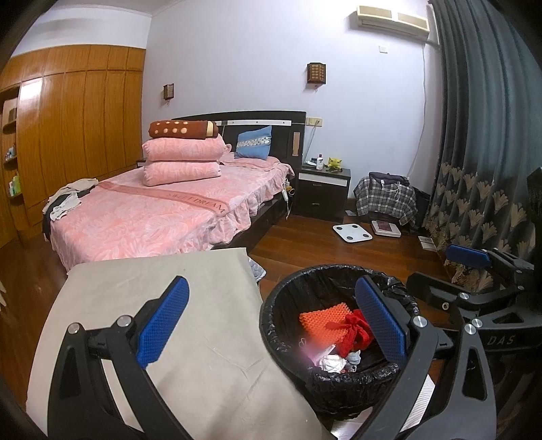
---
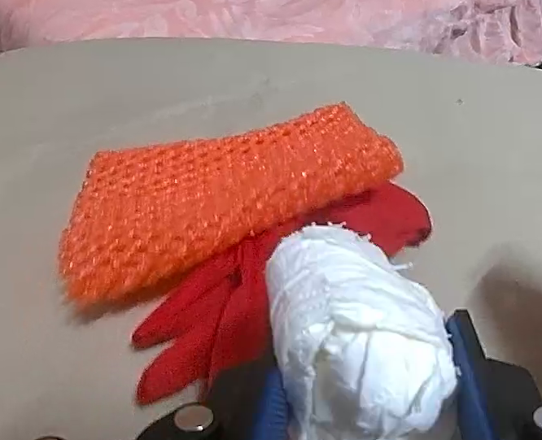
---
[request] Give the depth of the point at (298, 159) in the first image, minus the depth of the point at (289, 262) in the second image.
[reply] 2.0 m
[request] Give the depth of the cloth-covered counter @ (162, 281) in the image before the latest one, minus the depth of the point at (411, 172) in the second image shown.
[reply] 0.2 m
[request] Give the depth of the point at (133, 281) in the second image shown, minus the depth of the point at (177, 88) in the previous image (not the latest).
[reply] -2.2 m
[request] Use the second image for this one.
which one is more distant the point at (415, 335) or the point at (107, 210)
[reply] the point at (107, 210)
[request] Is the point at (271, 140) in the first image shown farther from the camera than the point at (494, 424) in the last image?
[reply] yes
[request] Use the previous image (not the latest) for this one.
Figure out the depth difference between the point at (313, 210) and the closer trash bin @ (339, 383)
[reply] approximately 1.8 m
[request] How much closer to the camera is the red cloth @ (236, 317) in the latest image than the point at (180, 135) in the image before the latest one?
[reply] 1.1 m
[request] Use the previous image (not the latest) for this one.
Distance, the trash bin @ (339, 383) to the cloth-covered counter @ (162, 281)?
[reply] approximately 0.4 m
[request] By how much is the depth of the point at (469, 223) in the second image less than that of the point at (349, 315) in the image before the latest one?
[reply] 0.2 m
